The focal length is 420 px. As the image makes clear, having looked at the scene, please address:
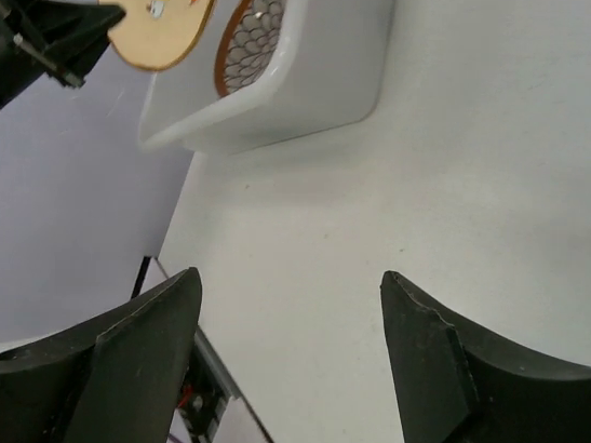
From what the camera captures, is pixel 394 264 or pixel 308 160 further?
pixel 308 160

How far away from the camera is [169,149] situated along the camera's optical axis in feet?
2.67

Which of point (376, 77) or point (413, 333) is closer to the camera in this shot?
point (413, 333)

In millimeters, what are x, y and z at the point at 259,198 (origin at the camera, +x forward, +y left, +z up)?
(545, 45, 30)

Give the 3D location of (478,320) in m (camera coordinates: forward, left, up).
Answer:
(0.269, -0.119, -0.064)

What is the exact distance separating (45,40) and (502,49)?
40.7 centimetres

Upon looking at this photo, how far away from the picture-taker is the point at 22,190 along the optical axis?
715 millimetres

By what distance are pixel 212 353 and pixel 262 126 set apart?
29.4cm

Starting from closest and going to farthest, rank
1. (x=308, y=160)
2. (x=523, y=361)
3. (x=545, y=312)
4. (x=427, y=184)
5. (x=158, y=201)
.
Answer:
(x=523, y=361) < (x=545, y=312) < (x=427, y=184) < (x=308, y=160) < (x=158, y=201)

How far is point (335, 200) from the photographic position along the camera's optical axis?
1.379 feet

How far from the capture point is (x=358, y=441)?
0.32 m

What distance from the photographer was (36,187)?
2.373 feet

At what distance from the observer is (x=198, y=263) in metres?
0.66

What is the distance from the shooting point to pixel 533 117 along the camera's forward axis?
0.27 m

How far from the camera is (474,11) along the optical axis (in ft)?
1.09

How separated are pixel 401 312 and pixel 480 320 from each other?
18.0 cm

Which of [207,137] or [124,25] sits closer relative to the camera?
[124,25]

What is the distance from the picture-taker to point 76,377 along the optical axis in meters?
0.07

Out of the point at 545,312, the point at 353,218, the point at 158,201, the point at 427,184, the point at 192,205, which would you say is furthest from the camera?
the point at 158,201

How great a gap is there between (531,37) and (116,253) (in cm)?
76.2

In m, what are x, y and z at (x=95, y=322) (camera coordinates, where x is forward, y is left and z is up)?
(0.096, 0.045, -0.023)

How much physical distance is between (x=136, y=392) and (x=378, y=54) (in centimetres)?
37.5

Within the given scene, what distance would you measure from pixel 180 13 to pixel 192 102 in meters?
0.28
